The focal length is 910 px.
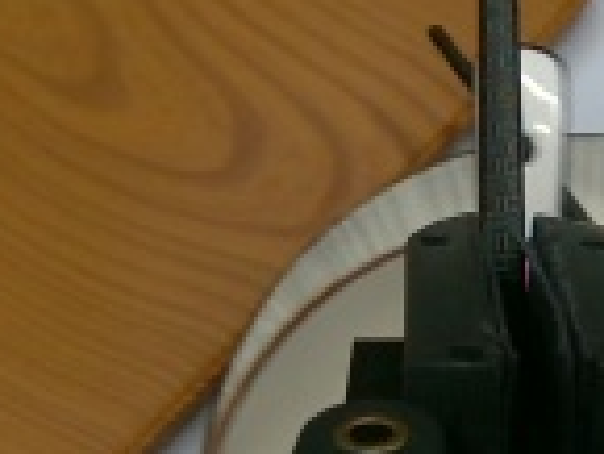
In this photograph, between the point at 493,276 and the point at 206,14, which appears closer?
the point at 493,276

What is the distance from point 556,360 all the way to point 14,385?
185 mm

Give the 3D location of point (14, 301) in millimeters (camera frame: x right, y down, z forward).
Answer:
(-74, 20, 250)

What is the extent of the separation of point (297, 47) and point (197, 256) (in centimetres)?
7.9

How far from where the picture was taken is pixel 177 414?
224mm

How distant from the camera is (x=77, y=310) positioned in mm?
248

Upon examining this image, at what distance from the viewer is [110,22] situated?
0.989 feet

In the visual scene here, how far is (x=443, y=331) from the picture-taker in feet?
0.267

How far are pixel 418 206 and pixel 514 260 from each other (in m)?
0.127

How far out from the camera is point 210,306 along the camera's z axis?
0.801 ft

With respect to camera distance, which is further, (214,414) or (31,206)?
(31,206)

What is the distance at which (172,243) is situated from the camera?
0.839ft

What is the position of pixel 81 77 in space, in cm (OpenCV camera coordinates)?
(-6.6, -4.6, 29.1)

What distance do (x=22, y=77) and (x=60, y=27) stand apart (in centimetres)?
2.2

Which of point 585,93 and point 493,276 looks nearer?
point 493,276

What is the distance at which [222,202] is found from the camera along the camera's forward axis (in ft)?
0.857

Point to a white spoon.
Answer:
(539, 102)

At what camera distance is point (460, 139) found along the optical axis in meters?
0.265
